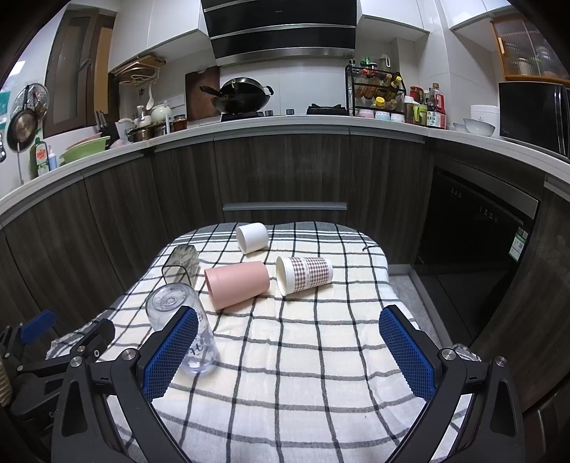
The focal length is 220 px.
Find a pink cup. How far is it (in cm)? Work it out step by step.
Location: (232, 285)
Endpoints: (233, 264), (243, 300)
Span in pixels = √((243 − 233)² + (300 − 264)²) = 37 px
Physical span ≈ 6.2 cm
Distance = focal length × physical span ÷ span in pixels = 220 × 6.2 ÷ 37 = 36.9 cm
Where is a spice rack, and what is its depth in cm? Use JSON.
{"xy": [355, 74], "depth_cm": 92.5}
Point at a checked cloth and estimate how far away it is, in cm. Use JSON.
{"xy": [305, 381], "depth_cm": 24.1}
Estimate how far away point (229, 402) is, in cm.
21.1
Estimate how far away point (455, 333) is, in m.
0.596
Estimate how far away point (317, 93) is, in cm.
114.7
